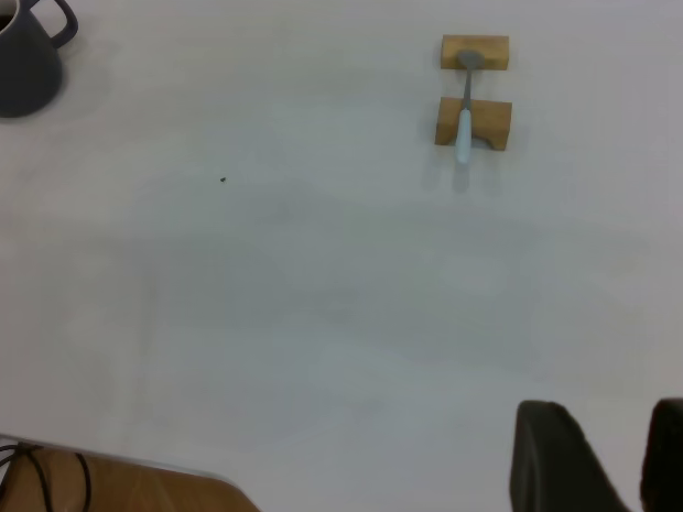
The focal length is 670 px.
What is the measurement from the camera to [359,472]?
0.447 m

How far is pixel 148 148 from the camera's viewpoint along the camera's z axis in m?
0.595

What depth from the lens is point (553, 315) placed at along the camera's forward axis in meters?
0.497

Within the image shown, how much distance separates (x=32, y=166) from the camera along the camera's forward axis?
23.25 inches

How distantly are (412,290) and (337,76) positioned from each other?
0.232 metres

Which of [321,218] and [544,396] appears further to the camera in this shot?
[321,218]

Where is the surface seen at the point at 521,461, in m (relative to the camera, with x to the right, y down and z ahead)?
(0.027, 0.031, 0.100)

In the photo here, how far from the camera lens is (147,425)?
1.543ft

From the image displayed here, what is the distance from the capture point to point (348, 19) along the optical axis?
66.3 centimetres

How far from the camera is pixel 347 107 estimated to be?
0.608 metres

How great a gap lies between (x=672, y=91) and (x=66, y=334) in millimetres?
546

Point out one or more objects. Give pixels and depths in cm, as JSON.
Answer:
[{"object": "cup", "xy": [19, 66], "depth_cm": 58.3}, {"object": "spoon", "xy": [465, 119], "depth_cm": 56.2}]

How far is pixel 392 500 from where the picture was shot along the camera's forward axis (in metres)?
0.437

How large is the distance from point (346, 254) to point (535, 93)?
23.4 centimetres

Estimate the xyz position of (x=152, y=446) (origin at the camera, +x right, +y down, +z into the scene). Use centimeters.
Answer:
(-13.0, 13.2, 46.3)

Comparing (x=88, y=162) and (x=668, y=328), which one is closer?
(x=668, y=328)

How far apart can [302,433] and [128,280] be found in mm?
188
